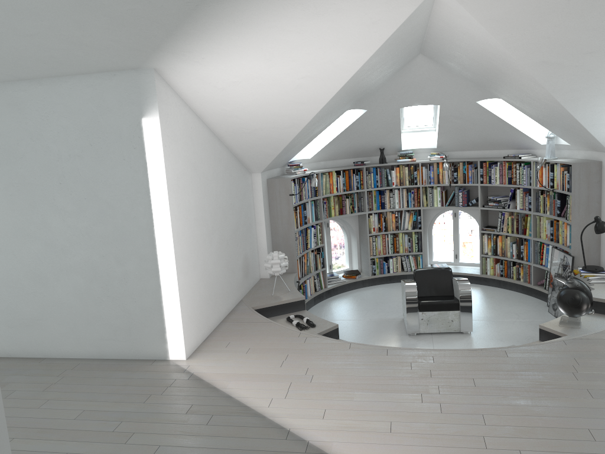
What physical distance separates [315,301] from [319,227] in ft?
3.81

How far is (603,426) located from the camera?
3.36 metres

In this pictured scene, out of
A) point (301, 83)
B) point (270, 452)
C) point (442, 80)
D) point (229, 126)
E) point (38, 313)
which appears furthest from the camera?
point (442, 80)

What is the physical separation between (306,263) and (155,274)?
358cm

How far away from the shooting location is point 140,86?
446 cm

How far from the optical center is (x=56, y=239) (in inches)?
191

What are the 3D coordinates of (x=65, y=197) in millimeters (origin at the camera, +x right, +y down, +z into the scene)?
(-2153, -129, 4765)

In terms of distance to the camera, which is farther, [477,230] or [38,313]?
[477,230]

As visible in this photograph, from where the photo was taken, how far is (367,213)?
8723 mm

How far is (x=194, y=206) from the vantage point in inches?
203

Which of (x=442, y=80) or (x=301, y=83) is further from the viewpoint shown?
(x=442, y=80)

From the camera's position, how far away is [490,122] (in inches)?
301

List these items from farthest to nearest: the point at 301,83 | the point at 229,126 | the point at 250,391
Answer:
the point at 229,126, the point at 301,83, the point at 250,391

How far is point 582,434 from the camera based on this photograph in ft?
10.8

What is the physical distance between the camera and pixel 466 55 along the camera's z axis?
5194 mm

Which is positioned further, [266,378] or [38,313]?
[38,313]

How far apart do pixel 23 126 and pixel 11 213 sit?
828mm

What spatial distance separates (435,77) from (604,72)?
2815mm

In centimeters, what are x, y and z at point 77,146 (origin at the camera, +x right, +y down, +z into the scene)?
(-200, -58, 466)

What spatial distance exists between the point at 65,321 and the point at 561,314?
5.95 meters

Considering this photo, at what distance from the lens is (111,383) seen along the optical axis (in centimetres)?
444

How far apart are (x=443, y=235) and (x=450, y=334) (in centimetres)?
2626

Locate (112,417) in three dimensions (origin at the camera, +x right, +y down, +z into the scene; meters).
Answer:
(-1.41, 1.53, 3.90)
